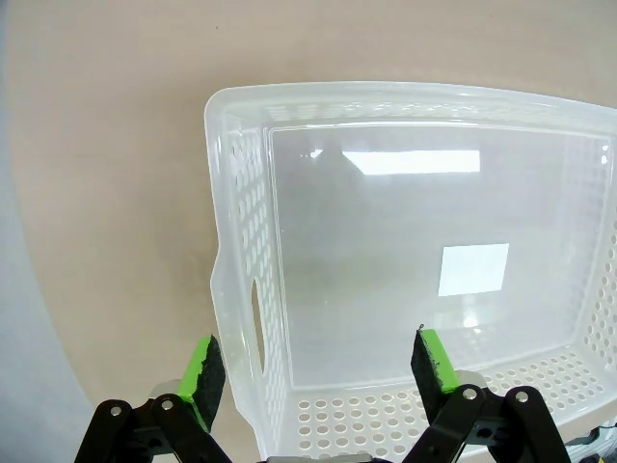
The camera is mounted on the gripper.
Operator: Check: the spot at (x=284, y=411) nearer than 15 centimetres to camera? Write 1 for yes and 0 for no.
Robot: 0
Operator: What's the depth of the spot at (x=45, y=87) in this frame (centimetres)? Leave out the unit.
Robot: 16.6
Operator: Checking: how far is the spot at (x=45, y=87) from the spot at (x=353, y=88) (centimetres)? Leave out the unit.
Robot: 20.0
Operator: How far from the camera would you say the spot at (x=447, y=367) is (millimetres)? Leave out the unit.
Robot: 109
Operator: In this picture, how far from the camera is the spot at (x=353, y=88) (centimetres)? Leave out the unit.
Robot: 10.8
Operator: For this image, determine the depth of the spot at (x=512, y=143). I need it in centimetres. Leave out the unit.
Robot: 18.7
